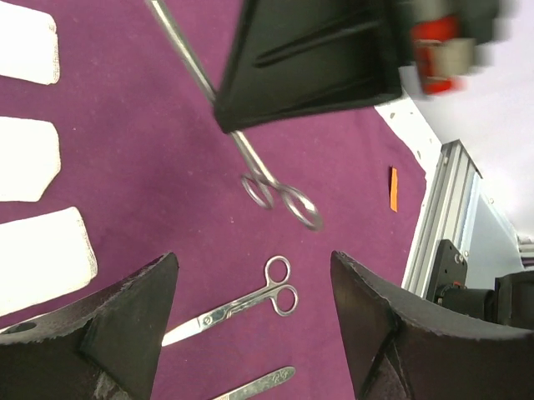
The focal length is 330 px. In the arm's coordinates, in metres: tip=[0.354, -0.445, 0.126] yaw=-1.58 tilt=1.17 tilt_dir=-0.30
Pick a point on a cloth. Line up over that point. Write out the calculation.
Cloth: pixel (151, 171)
Where the gripper would land: (174, 265)
Error right in the image ≈ -0.024 m
Error up in the image ≈ 0.066 m
Image right, in the arm's axes = (cos(yaw), sin(yaw)) = (cos(-1.58), sin(-1.58)) = (-0.009, -1.000)
Image up, in the arm's axes = (-sin(yaw), cos(yaw)) = (1.000, -0.009)
Move = error right · image right + error up · image up = -0.024 · (-0.009, -1.000) + 0.066 · (1.000, -0.009) = (0.066, 0.023) m
Goal = tip + move = (0.354, -0.445) + (0.066, 0.023) = (0.420, -0.422) m
Distance to move = √(0.066² + 0.023²) = 0.070 m
Lined up to begin with (within 0.02 m)? 0.070 ≥ 0.02, so no
